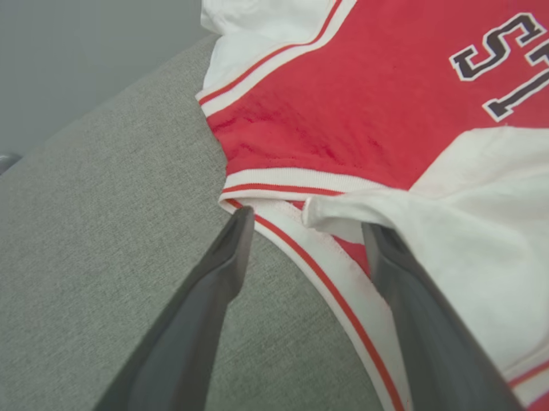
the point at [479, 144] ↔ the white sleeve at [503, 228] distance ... 43mm
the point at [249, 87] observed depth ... 179mm
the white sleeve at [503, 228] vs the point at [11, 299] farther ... The point at [11, 299]
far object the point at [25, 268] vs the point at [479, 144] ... The point at [25, 268]
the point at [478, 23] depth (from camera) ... 161mm
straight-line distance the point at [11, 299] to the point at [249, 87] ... 209mm
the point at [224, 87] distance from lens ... 184mm
